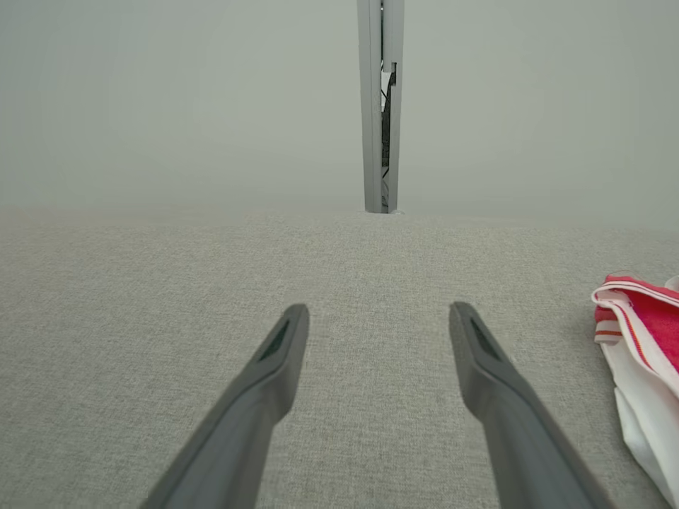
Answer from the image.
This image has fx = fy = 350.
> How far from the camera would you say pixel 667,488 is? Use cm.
13.4 cm
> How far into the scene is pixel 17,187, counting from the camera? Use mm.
856 mm
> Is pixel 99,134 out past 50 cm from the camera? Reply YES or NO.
YES
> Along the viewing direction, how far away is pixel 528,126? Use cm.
59.6 cm
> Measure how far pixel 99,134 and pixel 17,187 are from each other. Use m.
0.291 m
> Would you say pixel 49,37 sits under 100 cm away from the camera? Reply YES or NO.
YES
